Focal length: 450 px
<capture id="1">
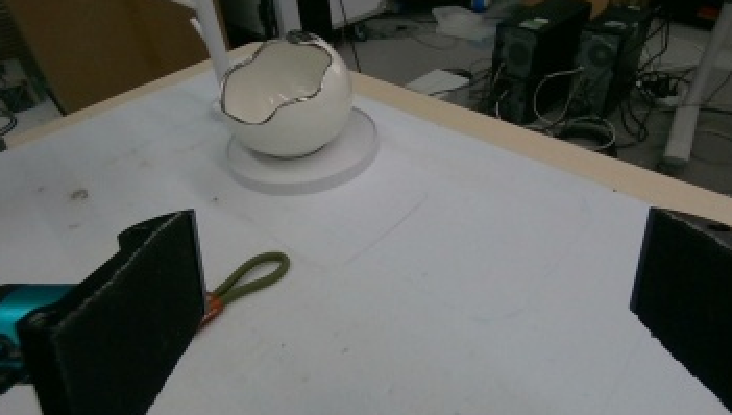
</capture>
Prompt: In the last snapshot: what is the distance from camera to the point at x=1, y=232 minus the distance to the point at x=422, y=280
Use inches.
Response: ~3.6 inches

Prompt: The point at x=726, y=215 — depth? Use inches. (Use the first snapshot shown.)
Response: ~14.8 inches

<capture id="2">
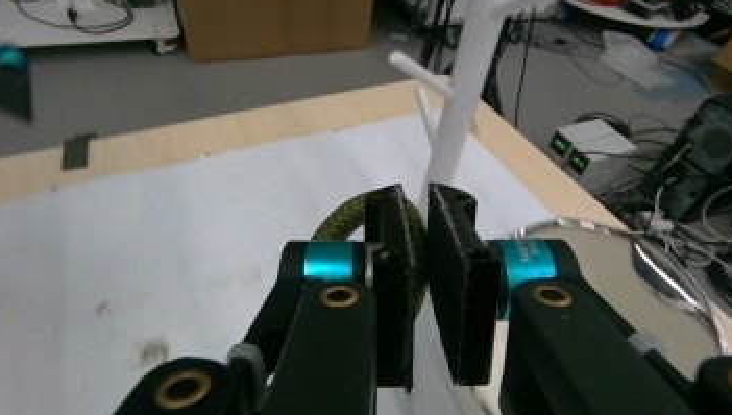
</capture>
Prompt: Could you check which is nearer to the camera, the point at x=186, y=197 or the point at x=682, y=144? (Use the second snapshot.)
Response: the point at x=186, y=197

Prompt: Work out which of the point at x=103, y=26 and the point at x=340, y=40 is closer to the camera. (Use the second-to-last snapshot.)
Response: the point at x=103, y=26

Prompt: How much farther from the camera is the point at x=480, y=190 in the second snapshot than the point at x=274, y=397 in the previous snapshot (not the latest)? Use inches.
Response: 5.3 inches

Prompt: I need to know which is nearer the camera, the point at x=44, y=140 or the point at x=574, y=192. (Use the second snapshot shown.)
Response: the point at x=574, y=192

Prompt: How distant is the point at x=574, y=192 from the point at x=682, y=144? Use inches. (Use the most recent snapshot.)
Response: ~45.9 inches

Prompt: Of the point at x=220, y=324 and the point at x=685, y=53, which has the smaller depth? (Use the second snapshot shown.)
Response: the point at x=220, y=324

